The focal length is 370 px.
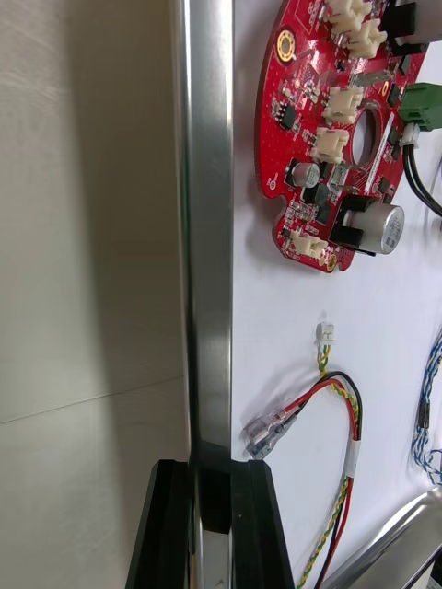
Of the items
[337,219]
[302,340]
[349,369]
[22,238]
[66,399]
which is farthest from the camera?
[349,369]

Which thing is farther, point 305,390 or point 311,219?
point 305,390

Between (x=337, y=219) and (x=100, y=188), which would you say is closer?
(x=100, y=188)

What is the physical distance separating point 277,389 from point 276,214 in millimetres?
81

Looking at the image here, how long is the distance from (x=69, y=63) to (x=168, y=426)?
0.408ft

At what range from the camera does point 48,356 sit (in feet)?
0.36

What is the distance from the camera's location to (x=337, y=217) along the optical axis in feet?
0.45

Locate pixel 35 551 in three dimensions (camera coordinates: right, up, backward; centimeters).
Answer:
(-6.4, -9.4, -13.0)

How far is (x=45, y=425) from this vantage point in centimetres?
11.7

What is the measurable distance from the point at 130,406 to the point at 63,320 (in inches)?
1.67

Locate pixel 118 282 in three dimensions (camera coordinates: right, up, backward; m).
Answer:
(-0.030, 0.004, -0.116)

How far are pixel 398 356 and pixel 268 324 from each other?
0.12 m

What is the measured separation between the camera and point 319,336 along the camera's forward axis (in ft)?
0.58

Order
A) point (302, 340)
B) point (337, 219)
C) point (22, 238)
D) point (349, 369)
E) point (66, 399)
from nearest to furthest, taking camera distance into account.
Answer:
point (22, 238)
point (66, 399)
point (337, 219)
point (302, 340)
point (349, 369)

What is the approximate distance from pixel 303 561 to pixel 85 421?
0.654 ft

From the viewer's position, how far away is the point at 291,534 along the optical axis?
0.22 metres

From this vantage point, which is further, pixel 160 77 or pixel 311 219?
pixel 311 219

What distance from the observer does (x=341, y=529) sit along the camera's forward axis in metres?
0.24

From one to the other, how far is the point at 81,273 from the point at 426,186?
0.570ft

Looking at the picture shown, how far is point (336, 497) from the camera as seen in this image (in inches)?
9.14

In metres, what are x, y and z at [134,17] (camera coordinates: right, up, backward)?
(-0.021, 0.074, -0.095)

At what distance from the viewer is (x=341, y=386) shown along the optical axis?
0.634 feet

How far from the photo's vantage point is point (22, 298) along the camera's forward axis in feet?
0.34
